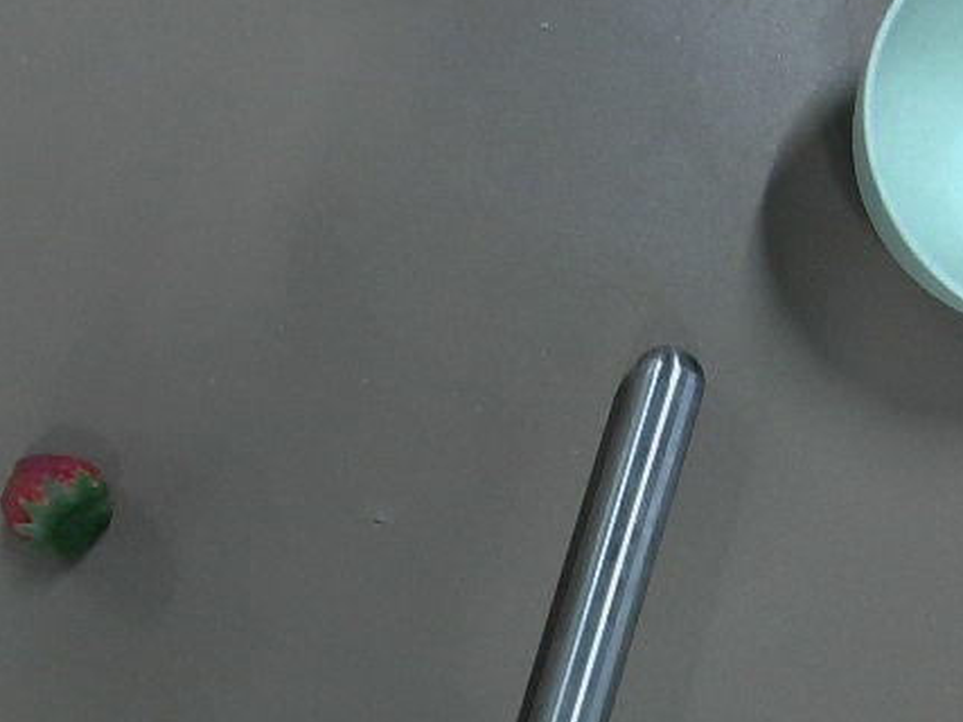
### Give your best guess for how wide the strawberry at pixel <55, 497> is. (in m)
About 0.03 metres, judging by the image.

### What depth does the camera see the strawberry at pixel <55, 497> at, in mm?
It's about 323 millimetres away.

